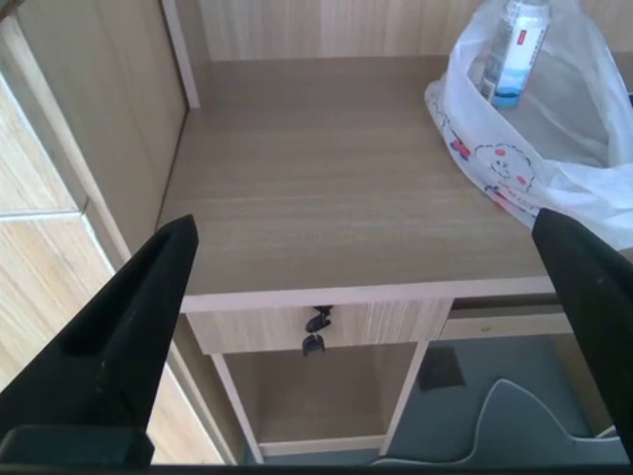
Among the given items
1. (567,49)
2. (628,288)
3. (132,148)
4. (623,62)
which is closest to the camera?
(628,288)

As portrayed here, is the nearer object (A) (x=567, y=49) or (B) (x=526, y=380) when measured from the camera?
(A) (x=567, y=49)

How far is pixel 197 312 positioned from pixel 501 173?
0.348 metres

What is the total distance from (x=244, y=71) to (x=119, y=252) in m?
0.408

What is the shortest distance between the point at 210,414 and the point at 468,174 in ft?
1.723

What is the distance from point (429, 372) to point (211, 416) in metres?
0.607

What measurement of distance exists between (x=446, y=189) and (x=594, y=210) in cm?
15.5

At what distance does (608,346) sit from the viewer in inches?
3.72

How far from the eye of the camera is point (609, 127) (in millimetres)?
507

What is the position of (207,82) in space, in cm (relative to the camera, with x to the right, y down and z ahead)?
(-16.6, -23.5, 66.4)

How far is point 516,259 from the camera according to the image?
43.9 centimetres

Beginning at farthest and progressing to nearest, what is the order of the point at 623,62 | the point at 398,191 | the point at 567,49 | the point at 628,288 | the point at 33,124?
the point at 623,62
the point at 567,49
the point at 398,191
the point at 33,124
the point at 628,288

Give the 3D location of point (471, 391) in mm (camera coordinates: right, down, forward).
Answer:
(383, 381, 1055)

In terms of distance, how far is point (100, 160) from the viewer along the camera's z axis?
348mm

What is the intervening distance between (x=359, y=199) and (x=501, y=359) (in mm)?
825

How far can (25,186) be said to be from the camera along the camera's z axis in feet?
1.027

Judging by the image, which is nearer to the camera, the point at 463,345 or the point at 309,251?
the point at 309,251

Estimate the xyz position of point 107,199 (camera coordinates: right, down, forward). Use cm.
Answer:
(-17.2, -3.1, 35.8)

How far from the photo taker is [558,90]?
23.10 inches

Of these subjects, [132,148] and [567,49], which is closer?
[132,148]

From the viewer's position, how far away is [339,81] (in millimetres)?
669

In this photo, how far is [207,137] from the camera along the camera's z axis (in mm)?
577

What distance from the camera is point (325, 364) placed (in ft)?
3.130
